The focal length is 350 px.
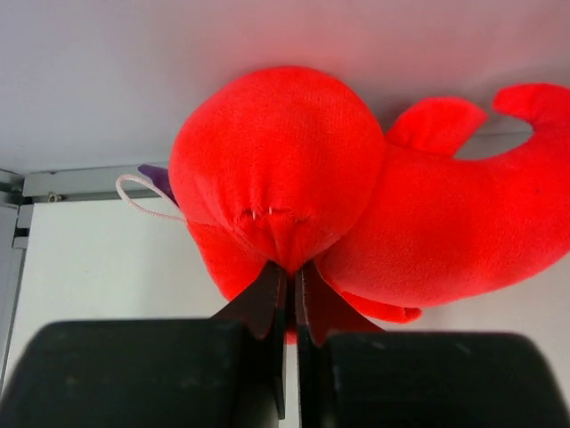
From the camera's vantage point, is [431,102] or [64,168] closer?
[431,102]

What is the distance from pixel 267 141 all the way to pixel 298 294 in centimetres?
5.4

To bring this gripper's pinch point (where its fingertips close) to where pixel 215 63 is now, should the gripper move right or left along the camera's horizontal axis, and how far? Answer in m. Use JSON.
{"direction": "left", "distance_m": 0.031}

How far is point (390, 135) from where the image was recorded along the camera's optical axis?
0.515 feet

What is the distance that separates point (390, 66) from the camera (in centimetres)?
13.5

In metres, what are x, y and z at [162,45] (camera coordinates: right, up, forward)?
(-0.047, 0.063, 0.128)

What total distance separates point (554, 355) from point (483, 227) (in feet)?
0.276

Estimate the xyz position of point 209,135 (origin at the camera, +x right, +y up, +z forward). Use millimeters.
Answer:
(-30, 29, 129)

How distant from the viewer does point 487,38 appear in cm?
11.8

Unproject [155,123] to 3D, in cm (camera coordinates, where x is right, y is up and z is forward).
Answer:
(-7.5, 5.1, 19.4)

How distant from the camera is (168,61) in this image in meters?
0.139

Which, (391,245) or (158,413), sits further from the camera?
(391,245)

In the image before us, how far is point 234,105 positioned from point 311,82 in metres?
0.031

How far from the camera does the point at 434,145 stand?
0.152 m

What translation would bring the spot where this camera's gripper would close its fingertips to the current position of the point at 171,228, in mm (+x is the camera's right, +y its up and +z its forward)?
(-81, 10, 87)

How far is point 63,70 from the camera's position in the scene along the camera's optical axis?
148 mm

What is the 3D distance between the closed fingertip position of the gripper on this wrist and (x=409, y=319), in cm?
7.1

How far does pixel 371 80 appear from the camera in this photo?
145mm

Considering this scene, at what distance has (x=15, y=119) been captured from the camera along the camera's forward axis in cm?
19.6

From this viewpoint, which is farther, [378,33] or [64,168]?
[64,168]

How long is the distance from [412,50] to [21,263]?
31.8 centimetres

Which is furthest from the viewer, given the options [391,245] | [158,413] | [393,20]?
[391,245]

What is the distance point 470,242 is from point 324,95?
7.8 cm

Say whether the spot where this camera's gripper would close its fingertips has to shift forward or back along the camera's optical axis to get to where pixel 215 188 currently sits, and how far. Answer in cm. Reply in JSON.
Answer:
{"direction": "back", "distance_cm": 2.8}

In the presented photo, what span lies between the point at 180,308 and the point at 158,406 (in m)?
0.208

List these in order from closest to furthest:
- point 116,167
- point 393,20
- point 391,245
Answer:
point 393,20
point 391,245
point 116,167

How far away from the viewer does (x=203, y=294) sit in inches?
8.67
